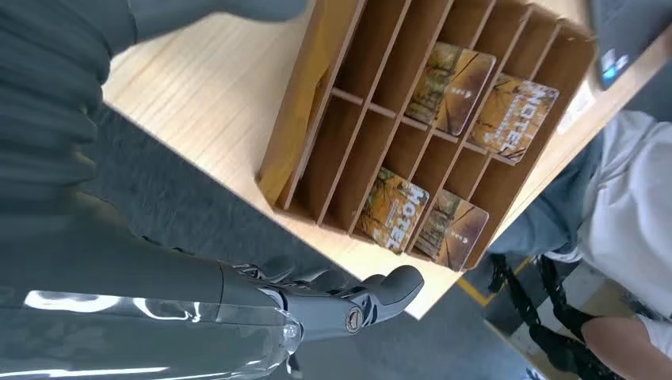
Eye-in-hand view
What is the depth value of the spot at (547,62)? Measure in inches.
10

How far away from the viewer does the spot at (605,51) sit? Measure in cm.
41

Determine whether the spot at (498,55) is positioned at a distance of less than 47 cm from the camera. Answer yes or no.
Yes

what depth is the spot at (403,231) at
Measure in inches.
10

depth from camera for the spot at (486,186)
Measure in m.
0.27

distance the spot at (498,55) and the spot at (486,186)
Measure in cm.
10

